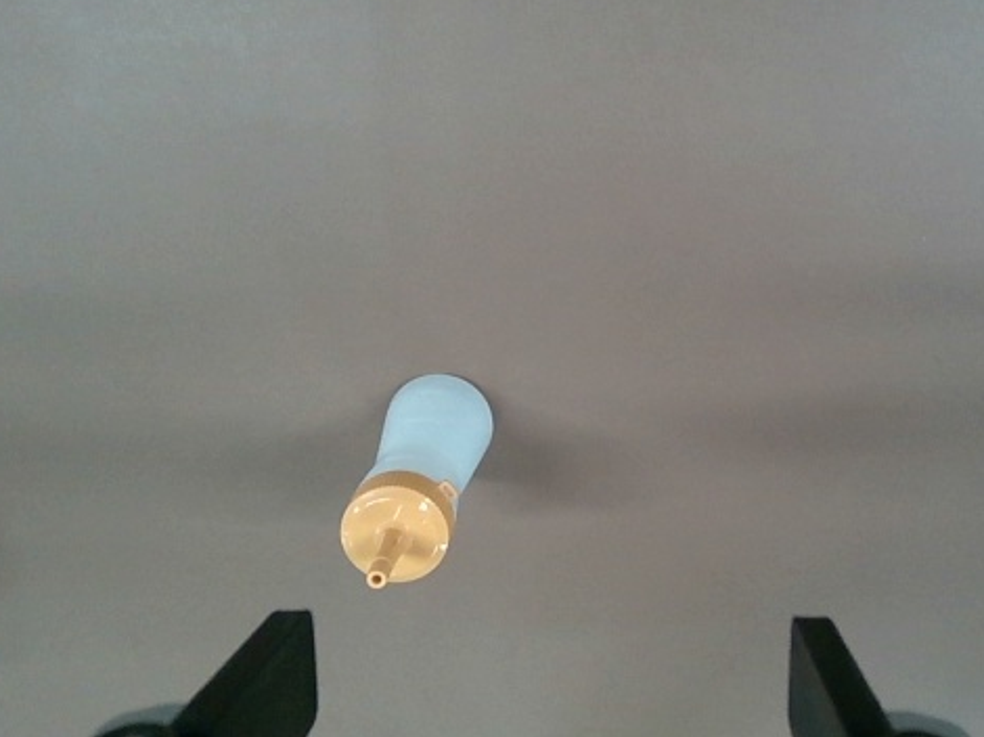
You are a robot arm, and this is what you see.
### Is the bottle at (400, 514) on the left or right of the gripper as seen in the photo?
left

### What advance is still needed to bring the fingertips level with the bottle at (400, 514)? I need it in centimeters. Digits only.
22.2

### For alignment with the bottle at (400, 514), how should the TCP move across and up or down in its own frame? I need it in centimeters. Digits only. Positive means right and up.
(-8.9, -5.1)

